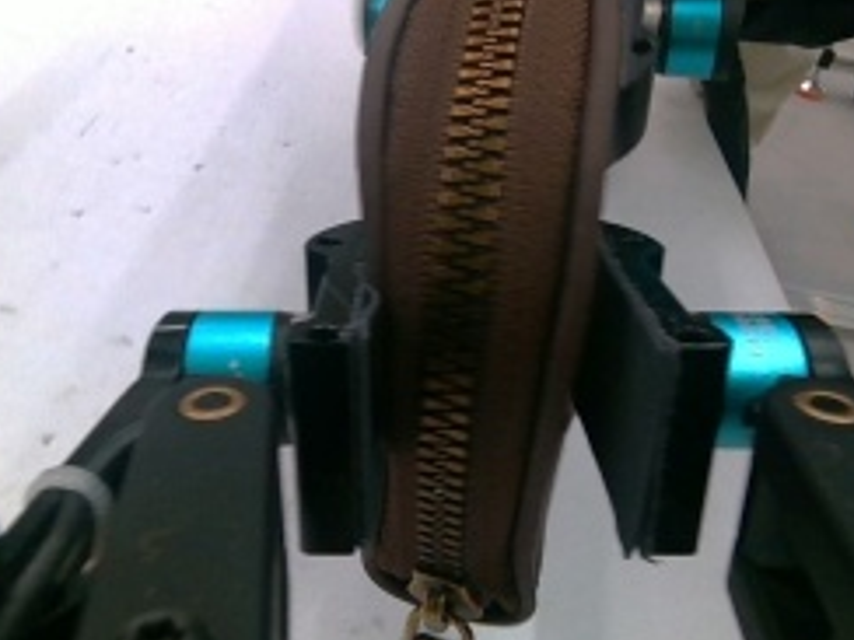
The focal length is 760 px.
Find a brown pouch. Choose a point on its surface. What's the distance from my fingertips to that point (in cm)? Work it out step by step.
Where the fingertips would meet: pixel (474, 326), depth ≈ 11.4 cm
Brown pouch: pixel (495, 43), depth ≈ 8.3 cm
Ahead = object depth − fingertip depth = 8.3 − 11.4 = -3.1 cm
Right of the fingertips ≈ 0.0 cm
Down from the fingertips ≈ -3.3 cm
Straight-line distance = √(ahead² + right² + down²) = √((-3.1)² + 0.0² + (-3.3)²) = 4.5 cm
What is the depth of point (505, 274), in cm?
8.2
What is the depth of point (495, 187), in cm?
8.1
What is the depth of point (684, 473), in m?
0.08
